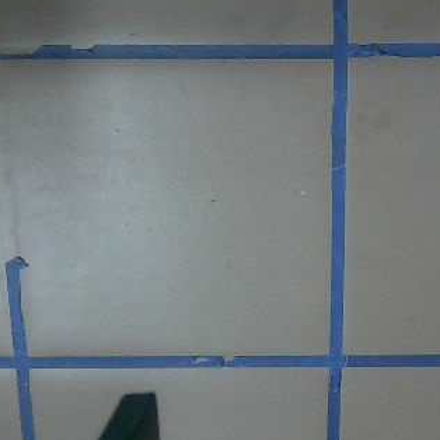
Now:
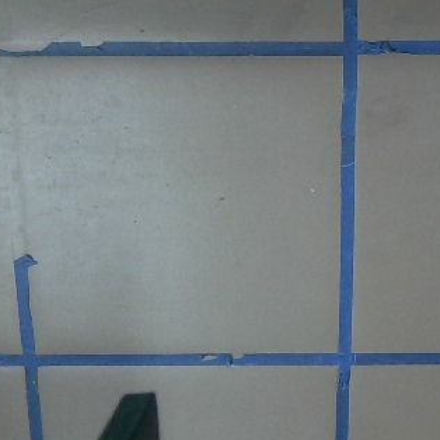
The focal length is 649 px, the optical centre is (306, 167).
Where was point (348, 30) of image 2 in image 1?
[338, 33]
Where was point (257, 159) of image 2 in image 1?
[248, 161]
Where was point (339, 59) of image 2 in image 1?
[330, 62]
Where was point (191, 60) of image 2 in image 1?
[182, 63]
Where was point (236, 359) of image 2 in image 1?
[227, 361]
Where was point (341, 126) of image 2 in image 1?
[332, 129]
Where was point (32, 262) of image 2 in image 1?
[24, 265]
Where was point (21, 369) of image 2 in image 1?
[13, 371]
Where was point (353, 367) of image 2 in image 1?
[345, 369]
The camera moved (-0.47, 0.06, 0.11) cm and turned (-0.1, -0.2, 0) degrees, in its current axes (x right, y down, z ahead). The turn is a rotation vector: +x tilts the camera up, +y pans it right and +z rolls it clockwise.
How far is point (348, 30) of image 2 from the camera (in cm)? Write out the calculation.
Match in image 1: (338, 33)
Lens distortion: small
With the camera's turn undone = (338, 33) rotated by (0.1, 0.2, 0) degrees = (340, 32)
Parallax in x = 340 − 348 = -8 px, too small to triangulate
Estimated depth ≈ 45.9 cm
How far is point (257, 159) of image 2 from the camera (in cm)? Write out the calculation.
Match in image 1: (248, 161)
Lens distortion: small
With the camera's turn undone = (248, 161) rotated by (0.1, 0.2, 0) degrees = (250, 160)
Parallax in x = 250 − 257 = -7 px, too small to triangulate
Estimated depth ≈ 47.7 cm
